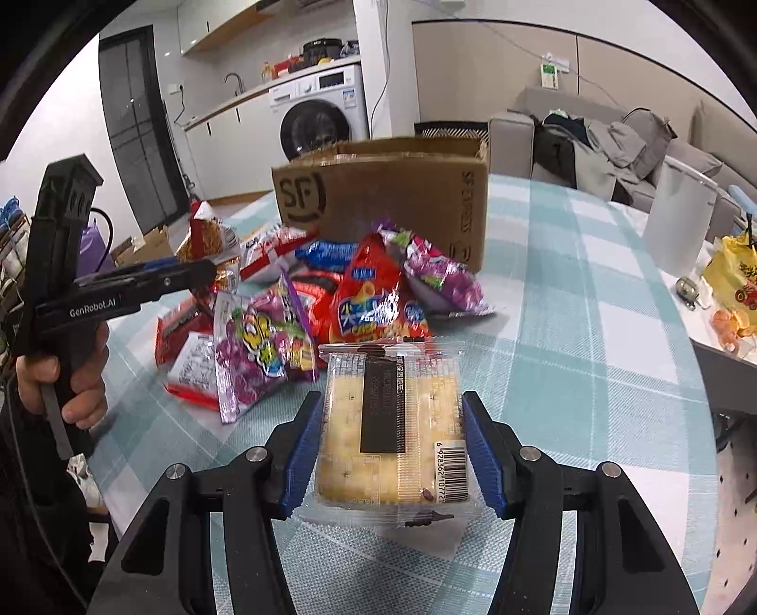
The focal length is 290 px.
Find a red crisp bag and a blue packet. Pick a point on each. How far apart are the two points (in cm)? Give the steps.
Red crisp bag: at (374, 304), depth: about 15.9 cm
Blue packet: at (321, 255), depth: about 21.3 cm
Offset in the image plane: about 6.1 cm
Depth offset = 21.3 - 15.9 = 5.4 cm
Distance = sqrt(offset in the image plane^2 + depth offset^2) = sqrt(6.1^2 + 5.4^2) = 8.1 cm
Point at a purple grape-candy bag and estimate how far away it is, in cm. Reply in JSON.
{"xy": [264, 340], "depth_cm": 15.5}
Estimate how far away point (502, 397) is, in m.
0.155
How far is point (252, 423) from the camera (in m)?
0.157
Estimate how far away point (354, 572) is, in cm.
9.7
